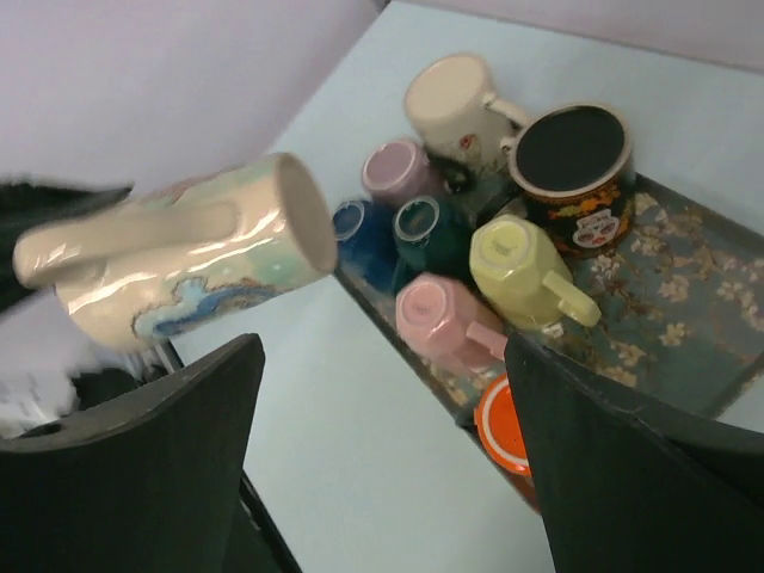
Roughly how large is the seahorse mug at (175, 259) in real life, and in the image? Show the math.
Physical size: about 15.6 cm
Endpoints: (58, 297), (327, 212)
Size in the image = sqrt((327 - 58)^2 + (297 - 212)^2) = 282 px
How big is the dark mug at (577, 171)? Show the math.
Physical size: about 14.2 cm
Endpoints: (553, 111), (608, 248)
Size in the image = sqrt((608 - 553)^2 + (248 - 111)^2) = 148 px
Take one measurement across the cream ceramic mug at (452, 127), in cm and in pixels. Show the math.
Physical size: about 9.3 cm
Endpoints: (427, 147), (497, 93)
Size in the image = sqrt((497 - 427)^2 + (147 - 93)^2) = 88 px
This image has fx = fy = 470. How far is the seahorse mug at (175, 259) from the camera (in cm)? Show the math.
Depth = focal length * physical size / size in the image = 470 * 15.6 / 282 = 26.0 cm
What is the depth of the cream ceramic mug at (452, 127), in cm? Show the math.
Depth = focal length * physical size / size in the image = 470 * 9.3 / 88 = 49.7 cm
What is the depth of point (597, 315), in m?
0.42
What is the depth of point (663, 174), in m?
0.48
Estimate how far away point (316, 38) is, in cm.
84.6
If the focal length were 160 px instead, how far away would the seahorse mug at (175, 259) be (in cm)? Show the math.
Depth = focal length * physical size / size in the image = 160 * 15.6 / 282 = 8.9 cm
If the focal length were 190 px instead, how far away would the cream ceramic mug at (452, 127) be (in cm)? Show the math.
Depth = focal length * physical size / size in the image = 190 * 9.3 / 88 = 20.1 cm
